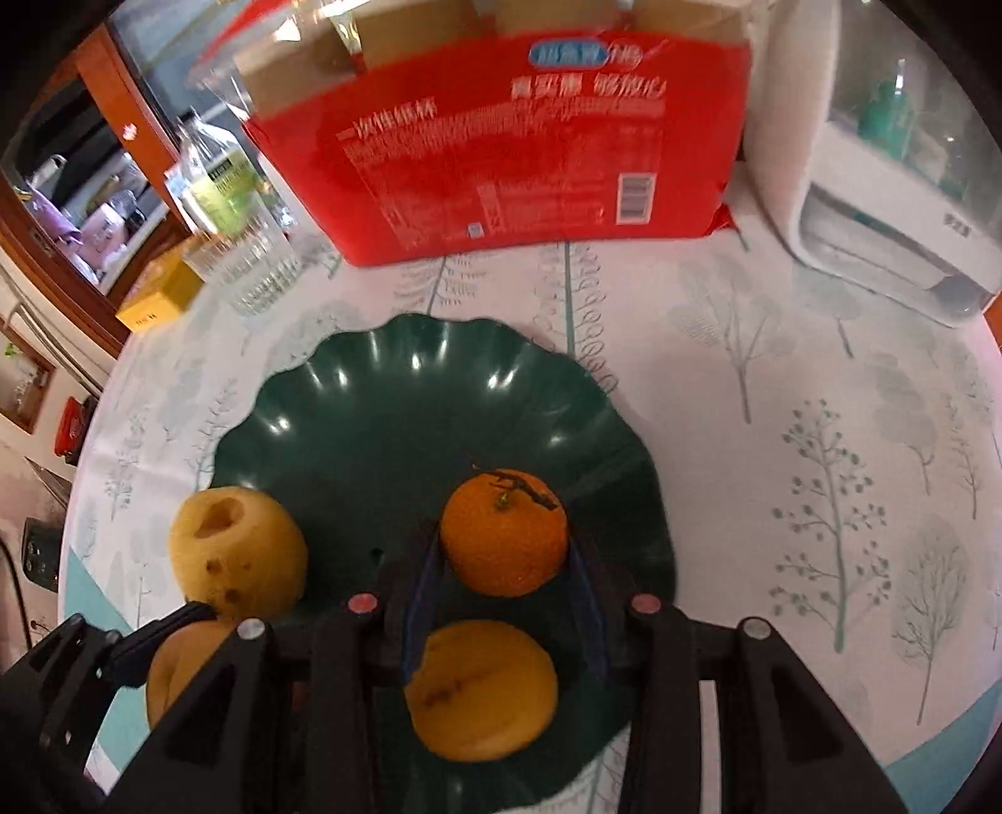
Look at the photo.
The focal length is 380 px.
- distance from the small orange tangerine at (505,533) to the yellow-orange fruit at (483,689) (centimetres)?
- 5 cm
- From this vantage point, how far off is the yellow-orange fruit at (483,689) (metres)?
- 0.09 m
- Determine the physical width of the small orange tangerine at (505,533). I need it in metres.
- 0.04 m
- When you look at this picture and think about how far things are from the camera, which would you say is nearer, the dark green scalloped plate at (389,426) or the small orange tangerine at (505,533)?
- the small orange tangerine
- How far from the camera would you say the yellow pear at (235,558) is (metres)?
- 0.12 m
